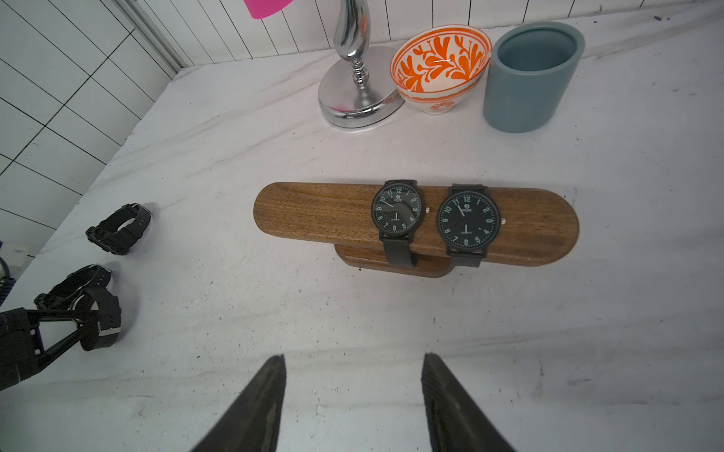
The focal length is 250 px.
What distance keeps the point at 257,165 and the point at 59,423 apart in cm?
38.7

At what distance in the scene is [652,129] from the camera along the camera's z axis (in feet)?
0.830

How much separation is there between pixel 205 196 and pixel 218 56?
43.6cm

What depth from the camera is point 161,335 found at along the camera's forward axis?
1.042 ft

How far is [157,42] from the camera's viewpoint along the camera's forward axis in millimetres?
650

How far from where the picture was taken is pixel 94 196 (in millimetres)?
514

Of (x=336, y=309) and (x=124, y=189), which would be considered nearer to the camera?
(x=336, y=309)

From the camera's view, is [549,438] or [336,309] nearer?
[549,438]

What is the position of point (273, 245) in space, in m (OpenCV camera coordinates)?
(-0.100, 0.023, 0.328)

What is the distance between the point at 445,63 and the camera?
13.44 inches

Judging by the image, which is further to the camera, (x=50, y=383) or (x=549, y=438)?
(x=50, y=383)

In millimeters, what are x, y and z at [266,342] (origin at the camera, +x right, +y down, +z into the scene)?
(-91, 117, 273)

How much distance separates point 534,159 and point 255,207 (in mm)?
299

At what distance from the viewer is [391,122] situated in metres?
0.362

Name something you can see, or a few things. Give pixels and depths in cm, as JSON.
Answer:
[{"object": "stand", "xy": [325, 213], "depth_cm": 22.2}, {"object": "table", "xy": [235, 313], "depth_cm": 30.0}]

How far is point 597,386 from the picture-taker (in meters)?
0.185

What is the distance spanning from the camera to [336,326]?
0.259m

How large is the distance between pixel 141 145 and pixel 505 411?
0.735 metres
